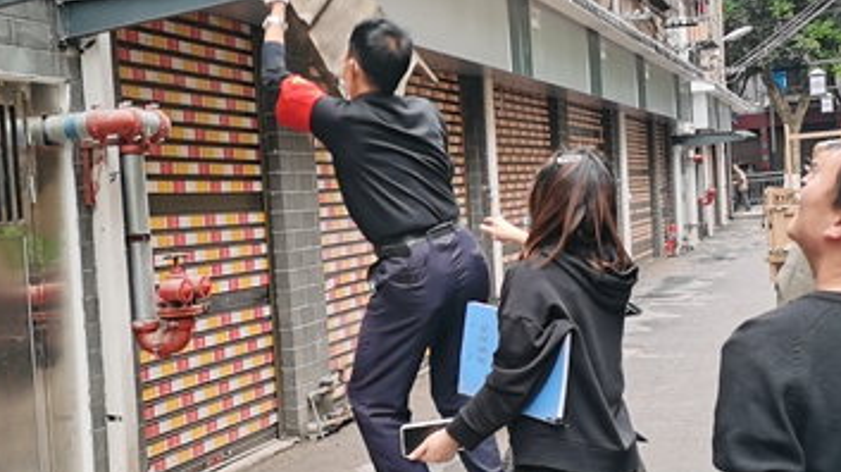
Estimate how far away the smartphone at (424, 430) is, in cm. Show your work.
Edges: (404, 455), (449, 419)
Physical size parallel to the image plane ≈ 14.2 cm
Apparent size = √((449 − 404)² + (455 − 419)²) = 58 px
Focal length ≈ 1190 px
Depth = focal length × physical size ÷ apparent size = 1190 × 14.2 ÷ 58 = 291.3 cm
